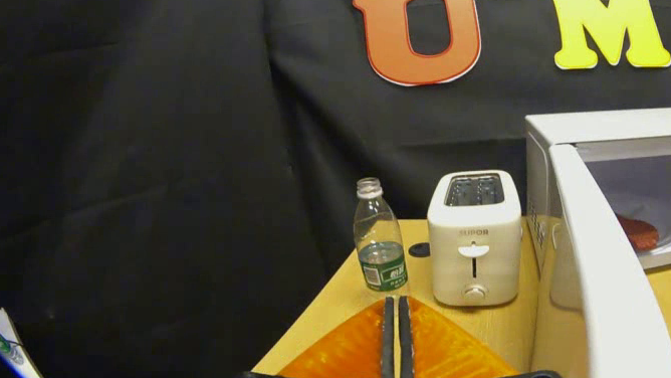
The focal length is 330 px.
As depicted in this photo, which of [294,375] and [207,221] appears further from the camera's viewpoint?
[207,221]

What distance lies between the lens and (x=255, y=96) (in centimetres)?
70.8

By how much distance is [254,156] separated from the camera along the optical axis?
0.735m

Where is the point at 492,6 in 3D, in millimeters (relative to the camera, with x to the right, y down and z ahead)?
(333, -466, 546)

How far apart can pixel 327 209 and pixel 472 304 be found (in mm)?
509

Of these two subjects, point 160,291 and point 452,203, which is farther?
point 160,291

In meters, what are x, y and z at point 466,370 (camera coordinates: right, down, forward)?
(0.036, 0.067, 0.080)

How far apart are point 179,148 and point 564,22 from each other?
91.5cm

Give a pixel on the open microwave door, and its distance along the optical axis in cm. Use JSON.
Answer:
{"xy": [610, 295], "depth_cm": 8.1}

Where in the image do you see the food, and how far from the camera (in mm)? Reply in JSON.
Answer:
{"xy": [641, 231], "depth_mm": 306}

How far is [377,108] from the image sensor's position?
705 mm

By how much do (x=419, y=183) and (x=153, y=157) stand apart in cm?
59.7

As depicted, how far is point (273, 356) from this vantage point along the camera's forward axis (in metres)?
0.378

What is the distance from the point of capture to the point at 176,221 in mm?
642

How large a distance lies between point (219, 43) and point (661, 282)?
3.201ft

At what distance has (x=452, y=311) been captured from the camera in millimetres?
399

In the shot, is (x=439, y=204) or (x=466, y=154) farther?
(x=466, y=154)

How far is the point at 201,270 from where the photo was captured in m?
0.688

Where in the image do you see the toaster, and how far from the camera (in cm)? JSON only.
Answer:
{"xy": [474, 248], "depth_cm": 34.5}

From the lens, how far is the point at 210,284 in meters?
0.704
